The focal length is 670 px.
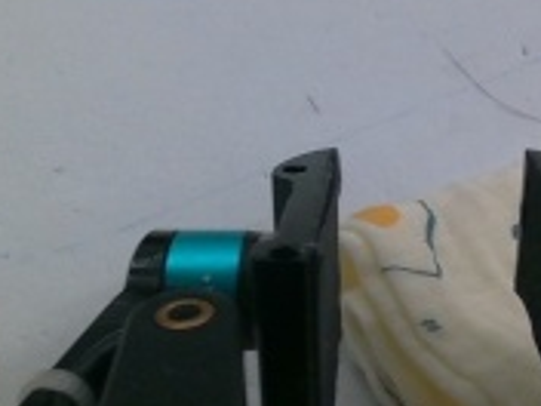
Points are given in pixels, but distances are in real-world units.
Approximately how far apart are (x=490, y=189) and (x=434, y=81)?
0.052 m

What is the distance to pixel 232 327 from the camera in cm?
7.0

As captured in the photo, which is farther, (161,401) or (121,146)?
(121,146)

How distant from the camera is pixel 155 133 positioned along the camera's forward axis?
0.513 feet

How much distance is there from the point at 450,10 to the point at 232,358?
0.492 feet

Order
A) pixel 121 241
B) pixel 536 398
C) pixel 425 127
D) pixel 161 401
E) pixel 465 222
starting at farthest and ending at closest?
pixel 425 127 > pixel 121 241 > pixel 465 222 > pixel 536 398 > pixel 161 401

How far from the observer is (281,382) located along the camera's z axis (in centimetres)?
7.7

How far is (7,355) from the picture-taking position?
0.425ft

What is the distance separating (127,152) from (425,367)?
84 mm

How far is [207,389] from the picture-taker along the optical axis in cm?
6.1

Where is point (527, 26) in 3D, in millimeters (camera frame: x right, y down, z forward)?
(75, -52, 185)

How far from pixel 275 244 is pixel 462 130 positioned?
0.102 meters

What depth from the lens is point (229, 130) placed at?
0.520ft

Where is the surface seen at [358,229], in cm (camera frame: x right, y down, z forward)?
(1.7, 0.5, 12.7)

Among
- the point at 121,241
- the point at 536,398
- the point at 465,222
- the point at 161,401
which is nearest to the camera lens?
the point at 161,401

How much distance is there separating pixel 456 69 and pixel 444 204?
67 mm

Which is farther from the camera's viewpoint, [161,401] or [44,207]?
[44,207]

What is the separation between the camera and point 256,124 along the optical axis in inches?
6.29

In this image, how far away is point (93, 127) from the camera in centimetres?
15.6

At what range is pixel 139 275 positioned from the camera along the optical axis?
84mm

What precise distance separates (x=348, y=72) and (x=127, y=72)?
0.054m

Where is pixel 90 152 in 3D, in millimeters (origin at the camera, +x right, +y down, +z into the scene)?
(-38, -11, 153)
